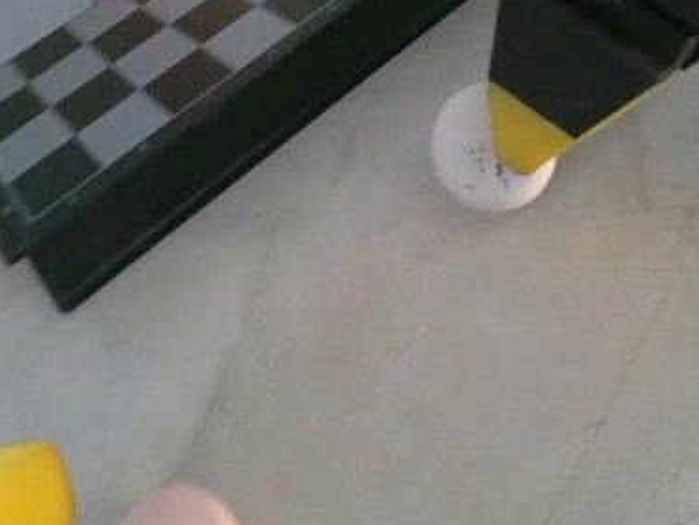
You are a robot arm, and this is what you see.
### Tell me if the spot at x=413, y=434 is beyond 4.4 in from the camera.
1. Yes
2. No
1

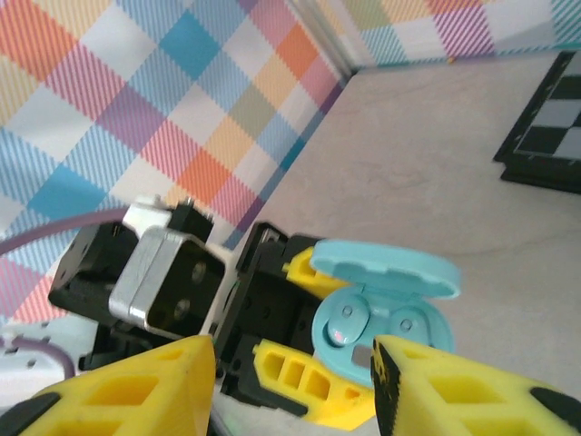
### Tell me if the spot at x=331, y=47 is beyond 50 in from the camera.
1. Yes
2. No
2

